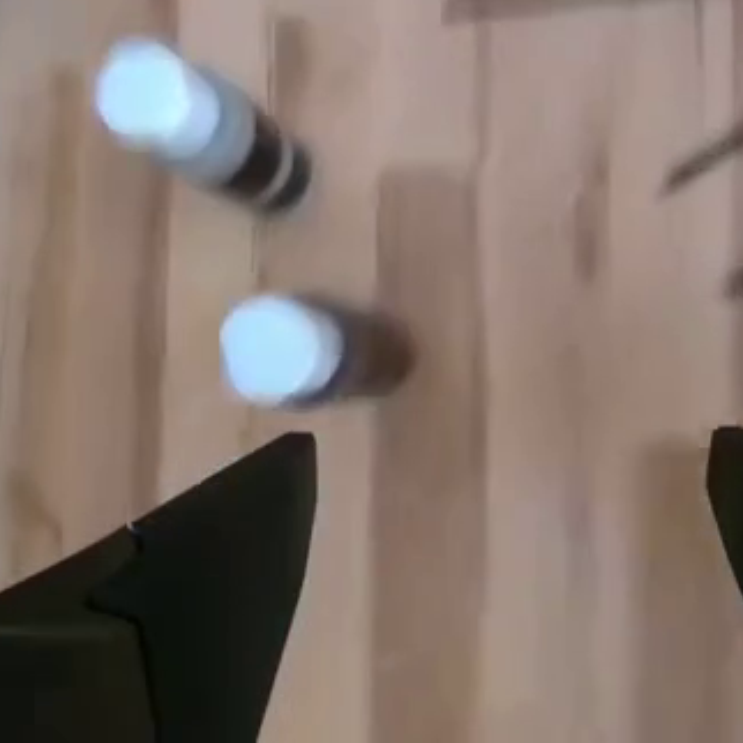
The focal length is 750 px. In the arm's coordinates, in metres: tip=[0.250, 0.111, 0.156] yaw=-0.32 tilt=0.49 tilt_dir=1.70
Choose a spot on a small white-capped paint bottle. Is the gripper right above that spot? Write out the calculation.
Small white-capped paint bottle: pixel (176, 111)
Going straight down, the gripper lands at: (590, 414)
Offset right in the image ≈ -0.106 m
Offset up in the image ≈ 0.085 m
Image right, in the arm's axes = (cos(yaw), sin(yaw)) = (cos(-0.32), sin(-0.32)) = (0.949, -0.315)
Image up, in the arm's axes = (-sin(yaw), cos(yaw)) = (0.315, 0.949)
Move = offset right × image right + offset up × image up = -0.106 × (0.949, -0.315) + 0.085 × (0.315, 0.949) = (-0.074, 0.114) m
Target = tip + move = (0.250, 0.111) + (-0.074, 0.114) = (0.176, 0.225) m
Length of the move = √((-0.074)² + 0.114²) = 0.136 m
Lined up (within 0.02 m)? 0.136 ≥ 0.02, so no
